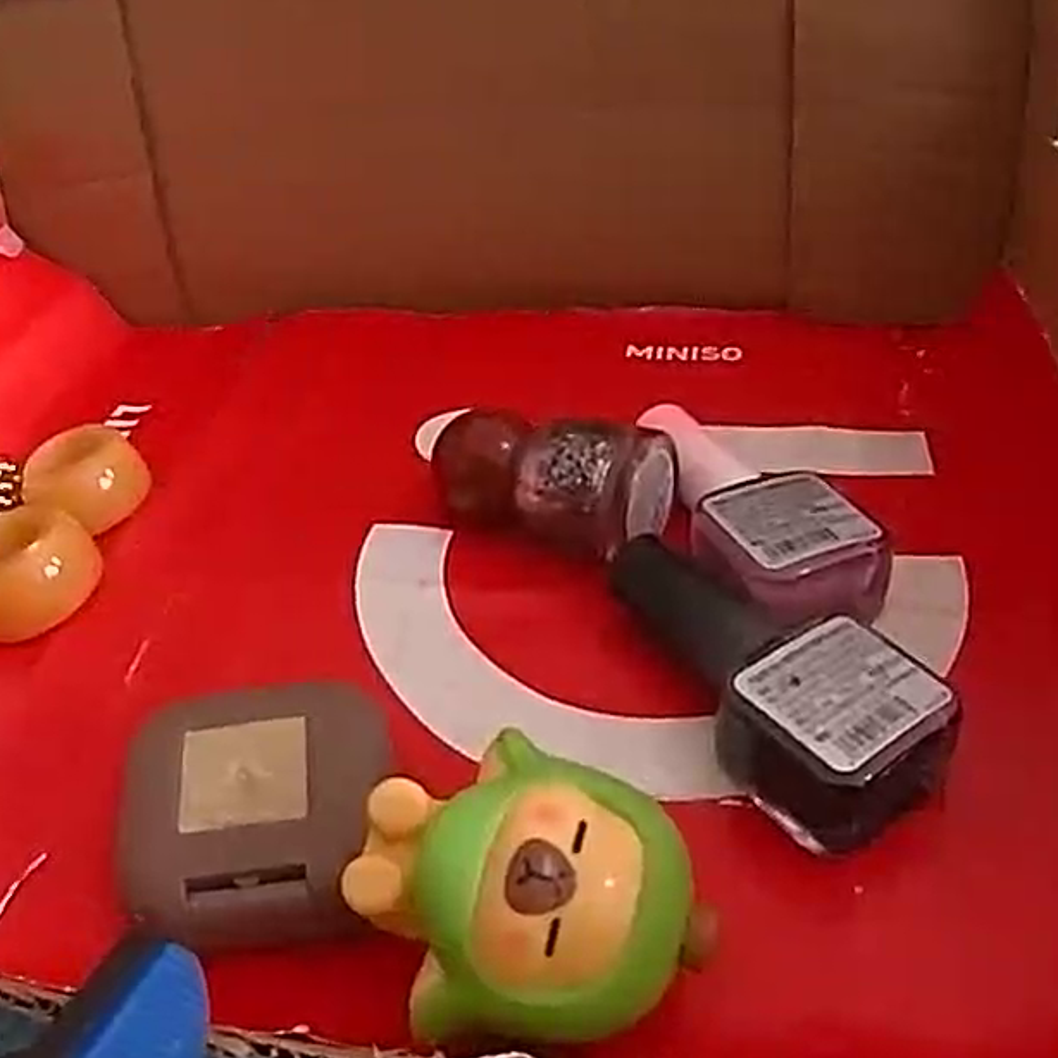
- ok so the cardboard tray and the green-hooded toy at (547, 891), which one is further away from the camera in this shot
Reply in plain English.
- In terms of distance to the camera, between the cardboard tray and the green-hooded toy at (547, 891) the larger belongs to the cardboard tray.
